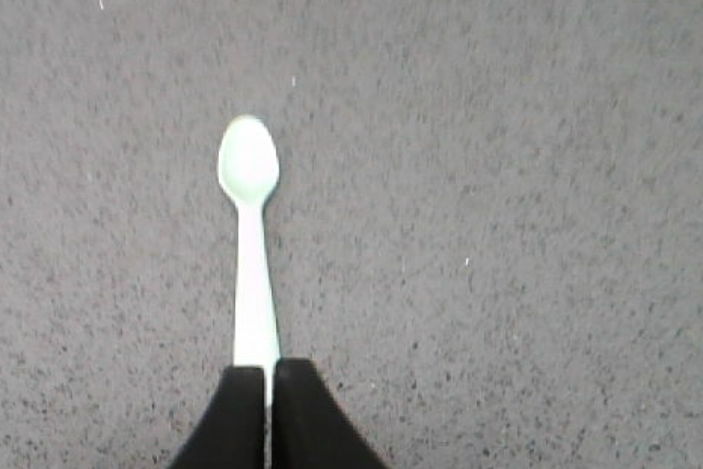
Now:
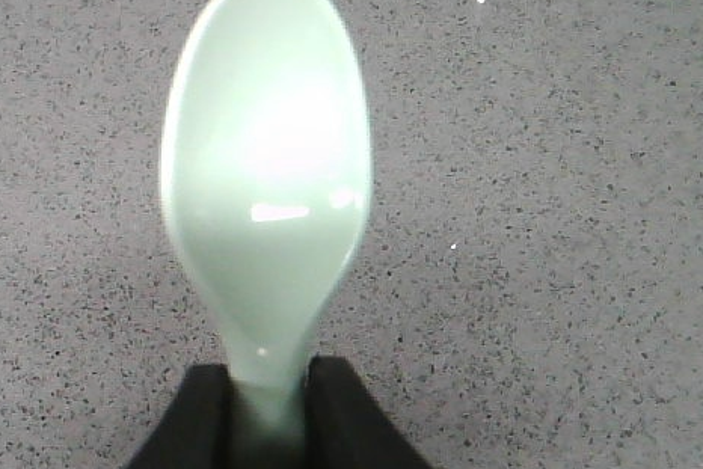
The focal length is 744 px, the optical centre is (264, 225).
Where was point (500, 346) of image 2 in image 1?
[517, 358]
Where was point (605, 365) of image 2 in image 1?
[627, 380]
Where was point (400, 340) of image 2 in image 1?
[414, 349]
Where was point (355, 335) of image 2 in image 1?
[368, 343]
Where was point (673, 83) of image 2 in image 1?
[679, 120]
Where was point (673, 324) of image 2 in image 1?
[695, 342]
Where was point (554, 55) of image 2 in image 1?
[562, 93]
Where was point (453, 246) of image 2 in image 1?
[467, 261]
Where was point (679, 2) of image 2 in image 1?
[680, 50]
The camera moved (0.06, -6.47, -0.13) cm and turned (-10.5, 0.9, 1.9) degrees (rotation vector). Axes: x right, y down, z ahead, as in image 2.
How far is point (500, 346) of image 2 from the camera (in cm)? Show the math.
Same point in image 1: (517, 358)
Lens distortion: small
Without the rotation = (517, 358) rotated by (10.5, -0.9, -1.9) degrees = (502, 212)
Parallax in y = 212 − 346 = -134 px
Pixels from centre = 212 − 225 = -13 px
Depth = (focal length × move down − pixels from centre × move ahead) / parallax = (744 × (-6.47) − (-13) × (-0.13)) / (-134) = (-4813.68 − 1.69) / (-134) = -4815.37 / (-134) = 35.9 cm
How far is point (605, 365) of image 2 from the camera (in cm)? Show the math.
Same point in image 1: (627, 380)
Lens distortion: small
Without the rotation = (627, 380) rotated by (10.5, -0.9, -1.9) degrees = (608, 229)
Parallax in y = 229 − 365 = -136 px
Pixels from centre = 229 − 225 = 4 px
Depth = (focal length × move down − pixels from centre × move ahead) / parallax = (744 × (-6.47) − 4 × (-0.13)) / (-136) = (-4813.68 − (-0.52)) / (-136) = -4813.16 / (-136) = 35.4 cm
